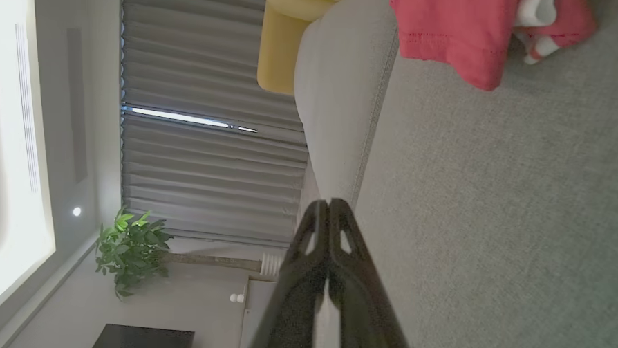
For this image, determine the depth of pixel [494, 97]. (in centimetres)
roughly 18.6 cm
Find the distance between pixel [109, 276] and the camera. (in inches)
roughly 133.2 in
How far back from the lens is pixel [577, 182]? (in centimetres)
roughly 13.0 cm
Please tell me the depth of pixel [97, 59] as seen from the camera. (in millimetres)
roughly 3390 mm
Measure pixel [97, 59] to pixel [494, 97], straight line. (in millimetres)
roughly 4007 mm
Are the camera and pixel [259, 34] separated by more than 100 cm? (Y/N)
Y
